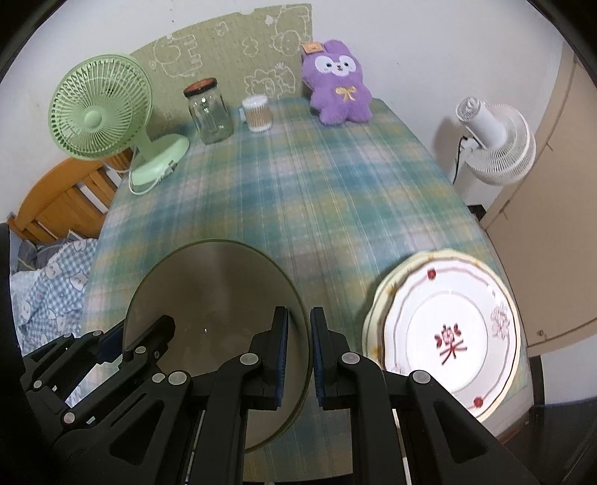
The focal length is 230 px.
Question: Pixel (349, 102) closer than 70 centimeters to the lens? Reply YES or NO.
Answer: YES.

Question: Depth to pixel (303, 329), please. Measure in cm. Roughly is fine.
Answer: 11 centimeters.

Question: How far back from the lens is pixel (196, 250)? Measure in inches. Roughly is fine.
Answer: 5 inches.

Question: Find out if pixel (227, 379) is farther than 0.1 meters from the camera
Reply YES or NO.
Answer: NO.

